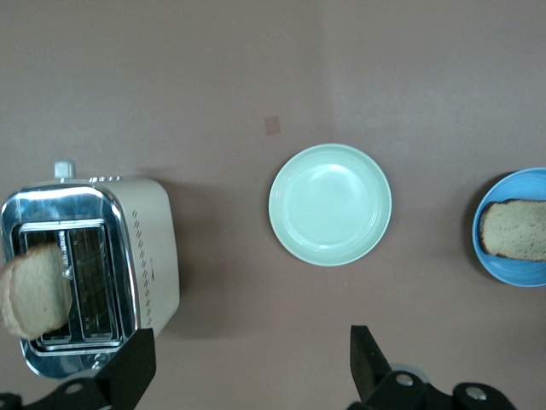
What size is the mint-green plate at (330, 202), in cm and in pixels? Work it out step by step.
Physical size: about 20.1 cm
Opposite edges: (330, 143), (330, 266)
Size in pixels = 266 - 143 = 123 px
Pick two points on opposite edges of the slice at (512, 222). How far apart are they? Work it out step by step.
Physical size: about 9.7 cm
Opposite edges: (512, 200), (512, 258)
Size in pixels = 258 - 200 = 58 px
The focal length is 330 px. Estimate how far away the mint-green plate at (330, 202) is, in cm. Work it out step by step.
Distance = focal length * physical size / size in pixels = 330 * 20.1 / 123 = 53.9 cm
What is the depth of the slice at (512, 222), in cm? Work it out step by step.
Distance = focal length * physical size / size in pixels = 330 * 9.7 / 58 = 55.2 cm
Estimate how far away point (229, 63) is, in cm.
53.4
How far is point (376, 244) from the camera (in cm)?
56.7
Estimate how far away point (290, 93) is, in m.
0.54
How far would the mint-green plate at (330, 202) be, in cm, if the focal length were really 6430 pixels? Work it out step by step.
Distance = focal length * physical size / size in pixels = 6430 * 20.1 / 123 = 1050.8 cm
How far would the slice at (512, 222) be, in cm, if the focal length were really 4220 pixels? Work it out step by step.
Distance = focal length * physical size / size in pixels = 4220 * 9.7 / 58 = 705.8 cm
